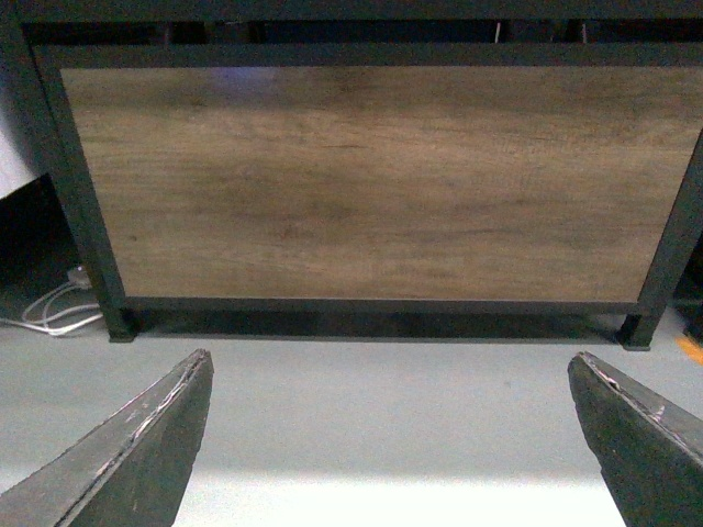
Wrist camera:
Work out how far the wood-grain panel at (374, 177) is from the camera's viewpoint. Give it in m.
0.667 m

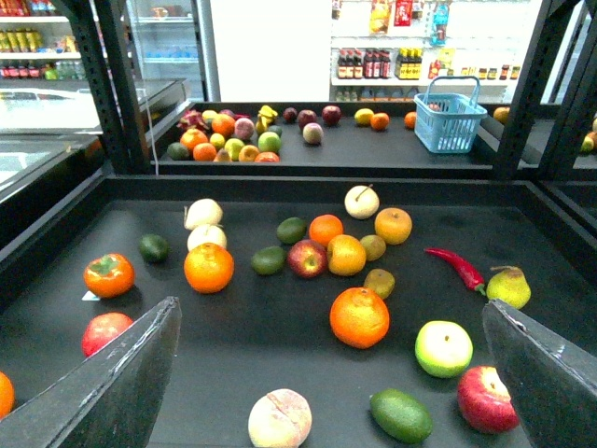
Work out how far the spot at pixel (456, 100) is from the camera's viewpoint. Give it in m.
1.470 m

